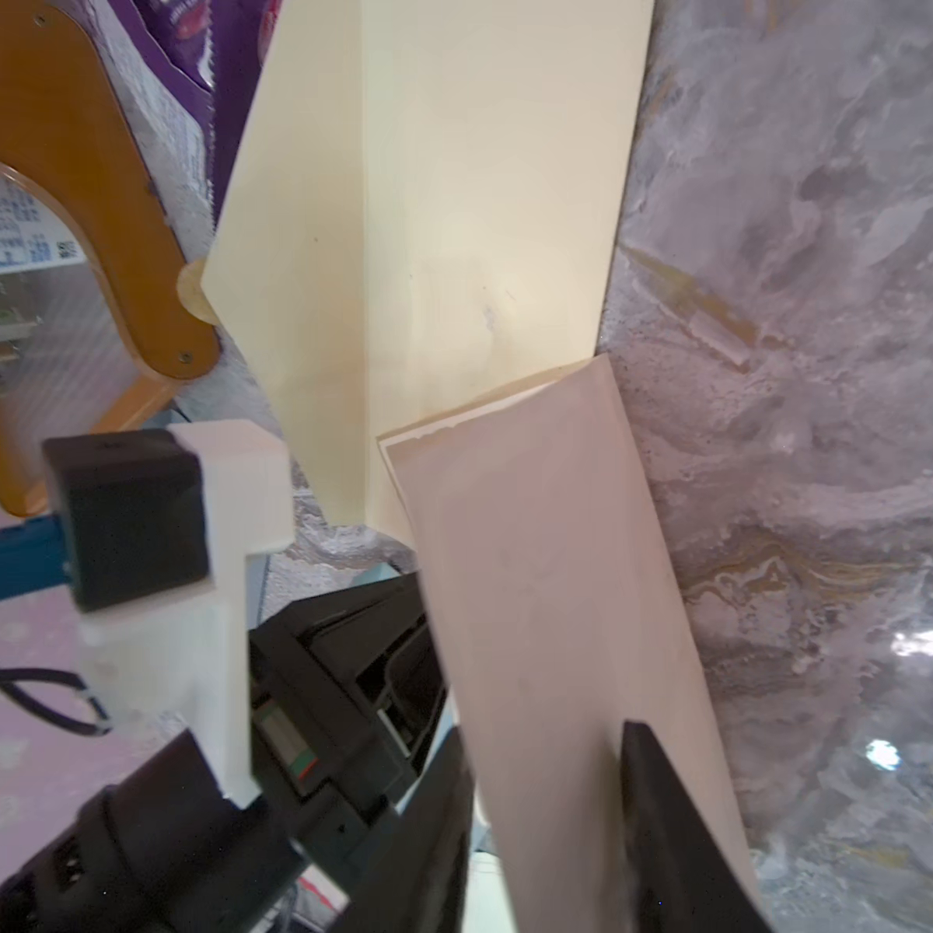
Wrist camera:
how much up/down does the arm need to go, in the gripper's own frame, to face the cream envelope located at [483, 201] straight on
Reply in plain English.
Answer:
You need 3.2 inches up.
how far do the fingers have to go forward to get to the cream envelope located at [483, 201]
Reply in plain English.
Answer:
I'd say 5.3 inches.
How far must I translate sideways so my jaws align with the cream envelope located at [483, 201]? Reply in plain English.
Answer:
That's 0.9 inches to the left.
